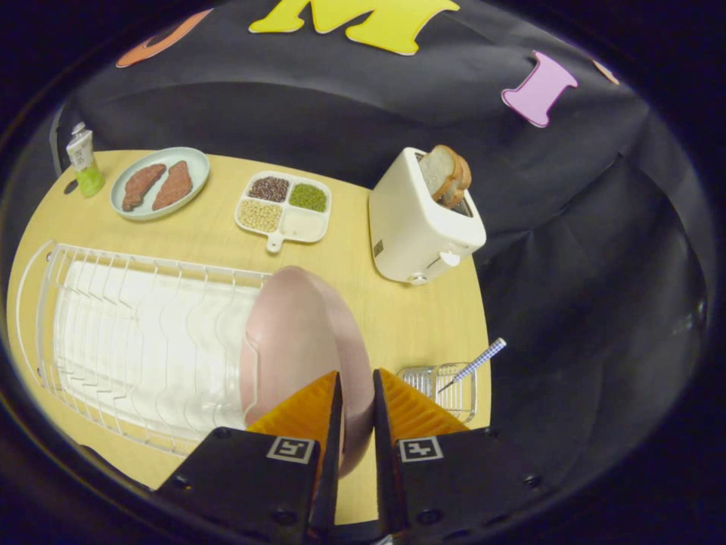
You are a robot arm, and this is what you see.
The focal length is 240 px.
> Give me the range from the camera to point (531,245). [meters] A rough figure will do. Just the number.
0.74
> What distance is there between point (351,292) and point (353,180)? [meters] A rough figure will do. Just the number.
0.37
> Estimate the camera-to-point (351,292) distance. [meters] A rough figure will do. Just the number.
0.40
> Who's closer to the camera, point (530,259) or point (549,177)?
point (549,177)
